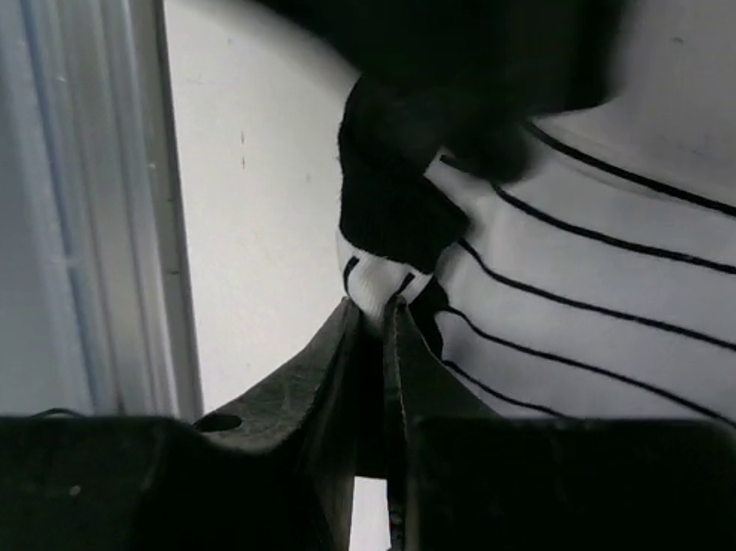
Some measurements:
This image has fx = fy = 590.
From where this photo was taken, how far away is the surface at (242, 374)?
225 mm.
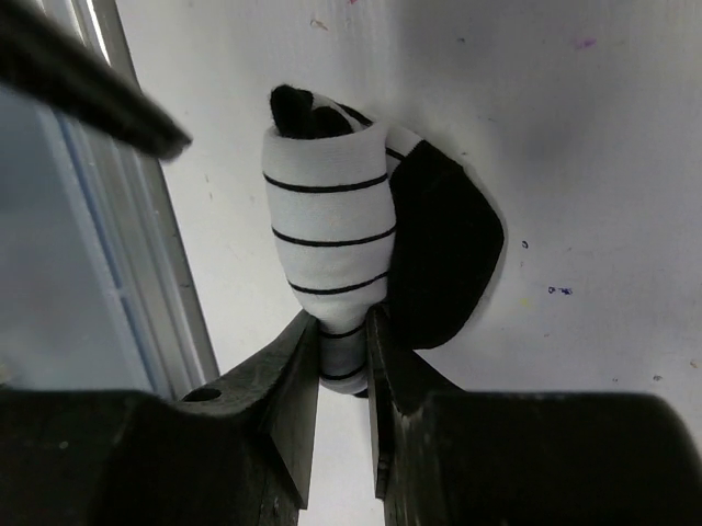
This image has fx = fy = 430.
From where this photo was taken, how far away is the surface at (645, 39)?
91 mm.
